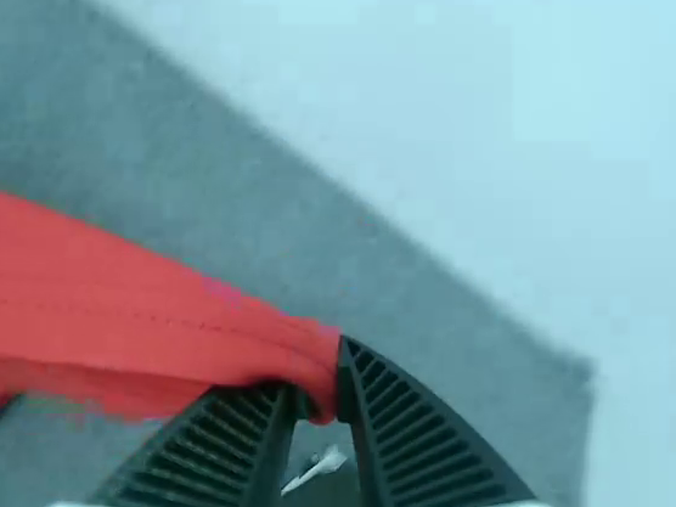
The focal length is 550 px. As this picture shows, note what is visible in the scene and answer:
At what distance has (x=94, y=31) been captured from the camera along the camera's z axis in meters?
0.440

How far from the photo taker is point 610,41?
35.9cm

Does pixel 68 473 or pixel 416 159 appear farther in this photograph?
pixel 416 159

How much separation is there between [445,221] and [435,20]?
0.206m

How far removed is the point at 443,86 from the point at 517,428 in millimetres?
338

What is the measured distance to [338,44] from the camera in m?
0.433

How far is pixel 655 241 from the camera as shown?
46.3cm

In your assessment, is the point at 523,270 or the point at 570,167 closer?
the point at 570,167

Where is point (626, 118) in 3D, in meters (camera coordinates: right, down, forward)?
(0.213, -0.100, 0.396)

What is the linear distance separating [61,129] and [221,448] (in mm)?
366

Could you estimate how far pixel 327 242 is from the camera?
49.1 centimetres

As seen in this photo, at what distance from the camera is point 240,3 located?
1.417 feet

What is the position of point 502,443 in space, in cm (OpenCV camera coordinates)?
(15.8, 18.2, 51.9)

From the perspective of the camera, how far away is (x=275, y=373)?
11.9cm

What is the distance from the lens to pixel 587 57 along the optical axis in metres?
0.373

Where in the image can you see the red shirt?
(127, 319)

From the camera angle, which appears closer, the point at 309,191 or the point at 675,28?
the point at 675,28

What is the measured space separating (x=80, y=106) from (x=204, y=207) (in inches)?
4.36
